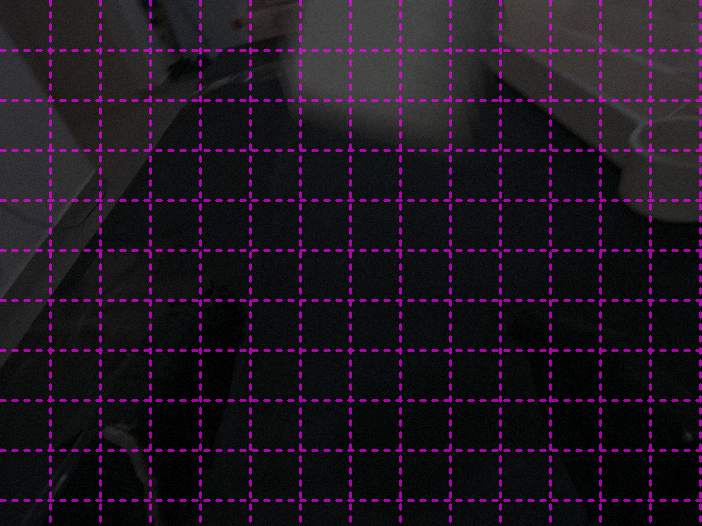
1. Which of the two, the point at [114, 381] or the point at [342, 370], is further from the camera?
The point at [342, 370].
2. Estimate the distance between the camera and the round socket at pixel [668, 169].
25.7 cm.
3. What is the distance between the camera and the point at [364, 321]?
26.5 cm.
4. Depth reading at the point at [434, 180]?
36.5 cm.
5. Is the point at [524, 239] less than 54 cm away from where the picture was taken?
Yes.
